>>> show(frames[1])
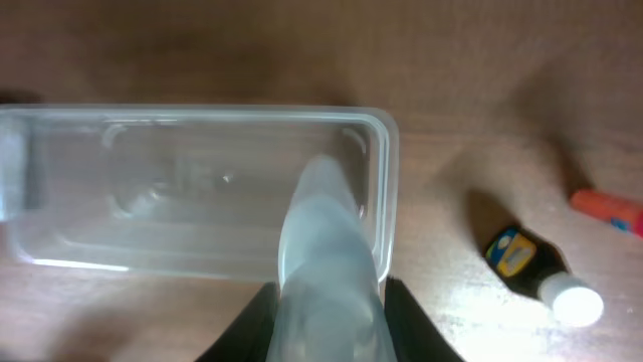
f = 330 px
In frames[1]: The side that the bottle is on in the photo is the right.
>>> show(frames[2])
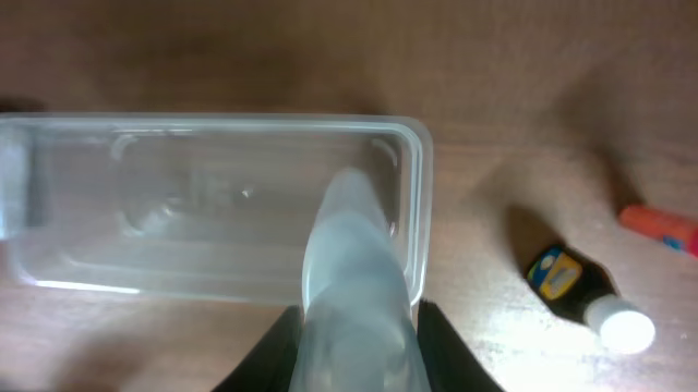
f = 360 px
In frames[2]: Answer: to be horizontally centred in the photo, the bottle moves left.
